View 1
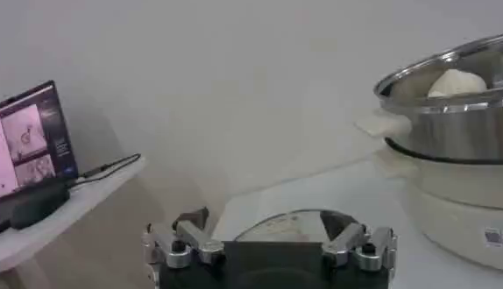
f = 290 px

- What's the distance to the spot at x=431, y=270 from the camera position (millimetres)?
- The z-distance from the camera to the spot at x=431, y=270 is 372 mm.
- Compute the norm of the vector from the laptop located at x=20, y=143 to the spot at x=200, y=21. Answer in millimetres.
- The spot at x=200, y=21 lies at a distance from the laptop located at x=20, y=143 of about 556 mm.
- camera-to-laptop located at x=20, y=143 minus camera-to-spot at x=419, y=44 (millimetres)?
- Behind the spot at x=419, y=44, at a greater camera distance, sits the laptop located at x=20, y=143, by 118 mm.
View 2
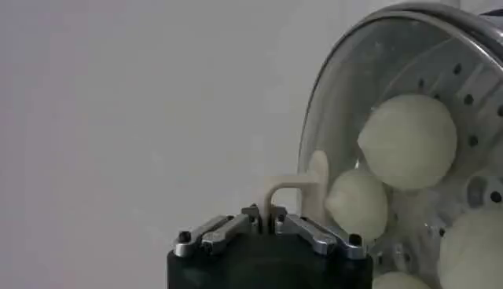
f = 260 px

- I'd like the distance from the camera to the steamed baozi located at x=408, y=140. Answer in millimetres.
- From the viewpoint of this photo, the steamed baozi located at x=408, y=140 is 186 mm away.
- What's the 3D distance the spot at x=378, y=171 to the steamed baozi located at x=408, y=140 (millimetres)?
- The segment joining the spot at x=378, y=171 and the steamed baozi located at x=408, y=140 has a length of 39 mm.
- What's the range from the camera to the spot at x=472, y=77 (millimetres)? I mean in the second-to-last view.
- Relative to the camera, the spot at x=472, y=77 sits at a depth of 420 mm.
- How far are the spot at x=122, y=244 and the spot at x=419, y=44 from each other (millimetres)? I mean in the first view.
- The distance of the spot at x=122, y=244 from the spot at x=419, y=44 is about 1033 mm.
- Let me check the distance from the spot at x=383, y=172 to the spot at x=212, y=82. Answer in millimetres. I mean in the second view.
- The Euclidean distance from the spot at x=383, y=172 to the spot at x=212, y=82 measures 314 mm.
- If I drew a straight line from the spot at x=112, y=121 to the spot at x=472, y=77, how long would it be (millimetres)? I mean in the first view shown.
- The 3D distance between the spot at x=112, y=121 and the spot at x=472, y=77 comes to 827 mm.
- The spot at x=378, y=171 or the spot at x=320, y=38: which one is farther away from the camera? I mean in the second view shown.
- Given the spot at x=378, y=171 and the spot at x=320, y=38, the farther one from the lens is the spot at x=320, y=38.
